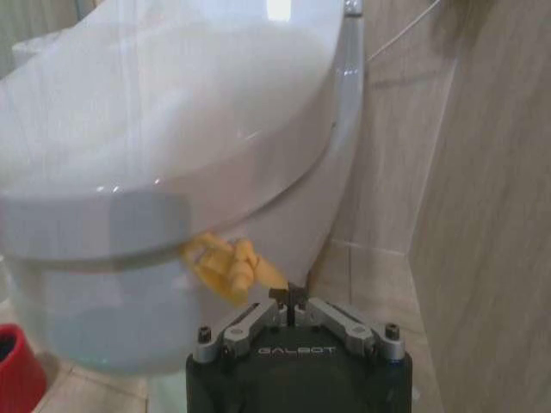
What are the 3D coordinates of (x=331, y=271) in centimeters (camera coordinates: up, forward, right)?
(-12.3, 75.6, 14.3)

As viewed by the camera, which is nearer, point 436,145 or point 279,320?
point 279,320

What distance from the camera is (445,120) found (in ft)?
2.121

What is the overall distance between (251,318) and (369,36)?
0.717 m

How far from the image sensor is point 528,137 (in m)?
0.369

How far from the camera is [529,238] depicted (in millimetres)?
342

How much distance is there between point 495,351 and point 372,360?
370mm

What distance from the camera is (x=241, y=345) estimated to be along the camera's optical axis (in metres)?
0.122

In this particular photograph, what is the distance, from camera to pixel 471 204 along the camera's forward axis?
1.588ft

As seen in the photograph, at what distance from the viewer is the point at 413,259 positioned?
0.710 meters

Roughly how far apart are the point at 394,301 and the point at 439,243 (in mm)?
137

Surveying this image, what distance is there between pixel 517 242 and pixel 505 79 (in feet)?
0.688

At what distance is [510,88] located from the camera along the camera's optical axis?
425 mm

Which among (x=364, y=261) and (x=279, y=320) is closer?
(x=279, y=320)

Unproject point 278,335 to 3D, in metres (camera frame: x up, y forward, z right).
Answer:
(-0.046, 0.136, 0.000)

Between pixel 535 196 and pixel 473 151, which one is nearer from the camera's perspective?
pixel 535 196

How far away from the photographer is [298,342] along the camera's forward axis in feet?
0.427
